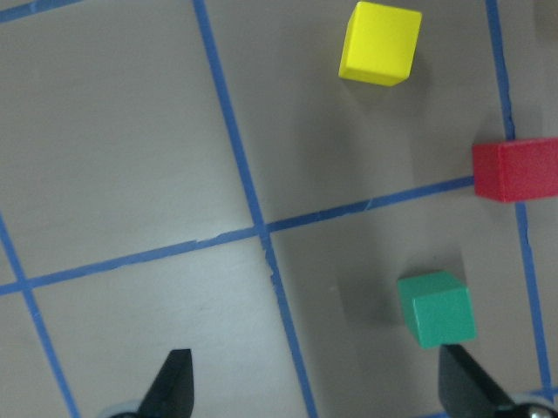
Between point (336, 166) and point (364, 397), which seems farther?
point (364, 397)

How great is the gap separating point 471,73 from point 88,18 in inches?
13.28

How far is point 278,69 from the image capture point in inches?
14.00

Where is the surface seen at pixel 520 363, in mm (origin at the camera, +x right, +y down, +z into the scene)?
(240, 154, 405)

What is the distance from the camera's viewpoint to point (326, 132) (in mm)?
365

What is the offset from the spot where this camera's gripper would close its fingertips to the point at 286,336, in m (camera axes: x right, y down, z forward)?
(-0.007, 0.067, 0.240)

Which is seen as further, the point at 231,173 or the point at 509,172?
the point at 231,173

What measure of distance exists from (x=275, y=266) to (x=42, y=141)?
9.55 inches

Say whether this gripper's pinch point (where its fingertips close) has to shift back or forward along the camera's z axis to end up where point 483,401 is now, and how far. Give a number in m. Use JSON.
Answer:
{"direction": "back", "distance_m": 0.048}

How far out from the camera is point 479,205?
377 millimetres

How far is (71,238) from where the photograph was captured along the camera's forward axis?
383 mm

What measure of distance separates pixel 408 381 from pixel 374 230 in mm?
163

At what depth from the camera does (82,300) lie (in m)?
0.39

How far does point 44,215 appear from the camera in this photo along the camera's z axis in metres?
0.38

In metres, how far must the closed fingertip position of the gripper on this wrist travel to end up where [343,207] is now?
0.23

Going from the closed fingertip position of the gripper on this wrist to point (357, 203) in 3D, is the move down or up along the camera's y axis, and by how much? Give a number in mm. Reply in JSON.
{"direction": "up", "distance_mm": 64}

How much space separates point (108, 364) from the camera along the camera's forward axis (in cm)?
40.6

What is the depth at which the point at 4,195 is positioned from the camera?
376 mm

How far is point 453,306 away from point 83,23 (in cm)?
39.9

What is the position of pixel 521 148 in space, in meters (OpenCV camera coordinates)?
(0.190, -0.049, 0.319)

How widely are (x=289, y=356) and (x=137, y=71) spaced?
30.5 cm

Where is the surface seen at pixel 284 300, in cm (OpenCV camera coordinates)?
(0.3, 8.7, 39.3)

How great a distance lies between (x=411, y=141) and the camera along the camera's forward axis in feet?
1.20

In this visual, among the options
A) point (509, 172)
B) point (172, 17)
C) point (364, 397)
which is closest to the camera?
point (509, 172)

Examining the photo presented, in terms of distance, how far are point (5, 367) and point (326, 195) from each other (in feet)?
1.20

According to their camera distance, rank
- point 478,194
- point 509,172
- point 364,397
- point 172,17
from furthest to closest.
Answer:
point 364,397 > point 478,194 > point 172,17 > point 509,172

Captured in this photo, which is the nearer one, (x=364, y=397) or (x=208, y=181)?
(x=208, y=181)
